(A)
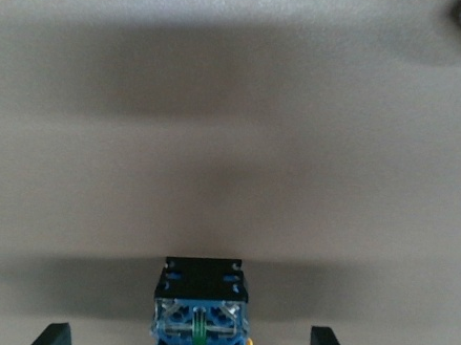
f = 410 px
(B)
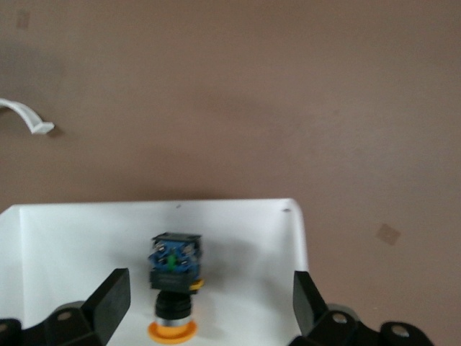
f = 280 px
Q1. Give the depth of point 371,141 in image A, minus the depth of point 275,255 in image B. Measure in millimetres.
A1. -84

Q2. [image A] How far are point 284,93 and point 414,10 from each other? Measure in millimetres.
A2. 50

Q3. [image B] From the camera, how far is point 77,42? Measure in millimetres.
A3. 465

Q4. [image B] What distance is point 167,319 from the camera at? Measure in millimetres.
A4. 219

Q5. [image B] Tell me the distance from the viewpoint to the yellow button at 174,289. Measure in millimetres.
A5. 222

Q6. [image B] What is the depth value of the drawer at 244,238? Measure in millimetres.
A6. 239

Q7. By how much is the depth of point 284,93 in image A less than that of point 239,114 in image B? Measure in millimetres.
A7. 292

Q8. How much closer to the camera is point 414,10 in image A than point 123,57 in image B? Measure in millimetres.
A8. 319

